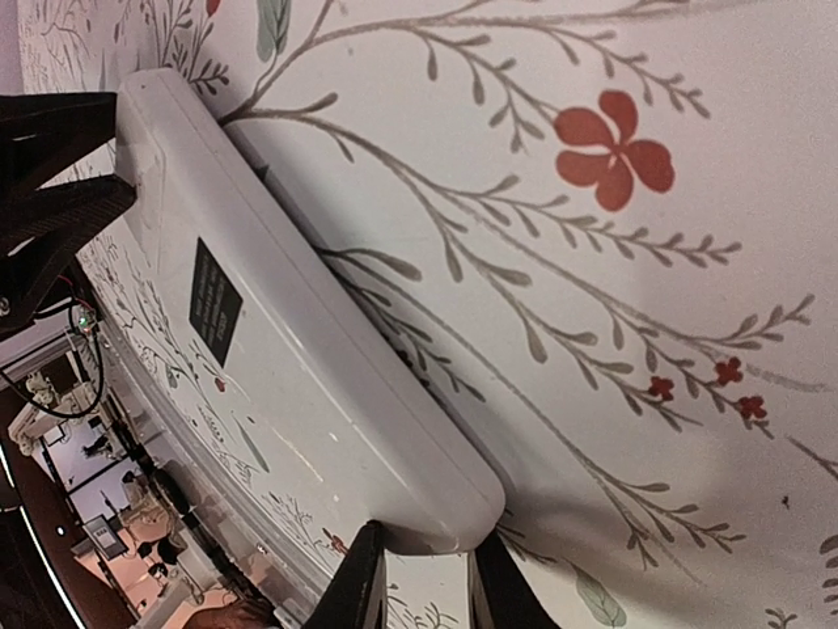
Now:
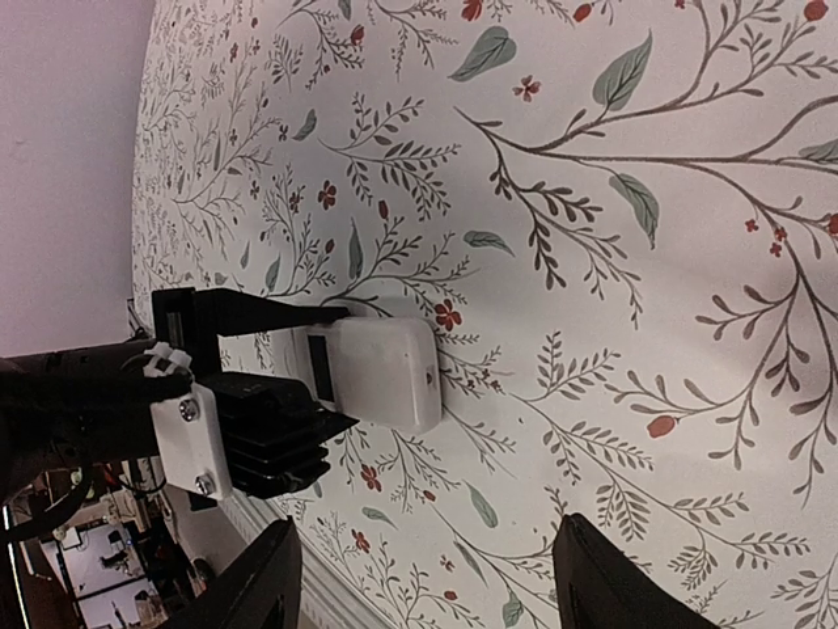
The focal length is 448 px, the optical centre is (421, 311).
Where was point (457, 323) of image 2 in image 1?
[654, 188]
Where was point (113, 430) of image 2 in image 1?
moved
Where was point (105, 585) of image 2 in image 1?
[91, 473]
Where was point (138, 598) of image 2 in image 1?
[125, 480]
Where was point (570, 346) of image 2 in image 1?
out of view
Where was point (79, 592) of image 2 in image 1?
[69, 487]
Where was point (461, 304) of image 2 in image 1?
[685, 120]
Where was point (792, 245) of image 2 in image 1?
out of view
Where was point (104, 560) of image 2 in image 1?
[86, 449]
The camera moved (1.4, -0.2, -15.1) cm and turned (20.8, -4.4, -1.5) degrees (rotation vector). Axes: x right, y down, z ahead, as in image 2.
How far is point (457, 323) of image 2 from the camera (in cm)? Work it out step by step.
Match in image 1: (654, 188)
Lens distortion: too large to triangulate
Depth by eye ≈ 19.6 cm
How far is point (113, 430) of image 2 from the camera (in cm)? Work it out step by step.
Match in image 1: it moved, so can't triangulate
Depth by eye ≈ 15.6 cm
